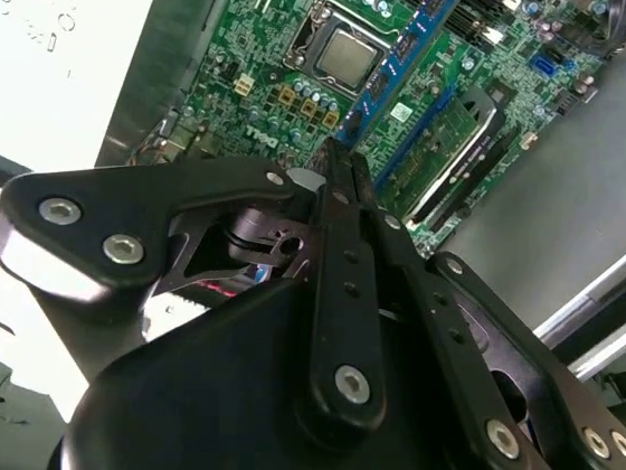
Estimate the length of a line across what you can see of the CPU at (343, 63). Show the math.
True size ≈ 3.0 cm
Edge pixels: (336, 78), (358, 39)
Size in the image = sqrt((358 - 336)^2 + (78 - 39)^2) = 45 px
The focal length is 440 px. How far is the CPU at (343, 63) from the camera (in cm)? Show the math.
Distance = focal length * true size / size in the image = 440 * 3.0 / 45 = 29.3 cm
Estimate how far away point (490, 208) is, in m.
0.35
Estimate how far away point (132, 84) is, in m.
0.20
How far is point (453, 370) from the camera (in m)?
0.08
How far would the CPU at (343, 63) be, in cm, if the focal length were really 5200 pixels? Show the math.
Distance = focal length * true size / size in the image = 5200 * 3.0 / 45 = 346.7 cm
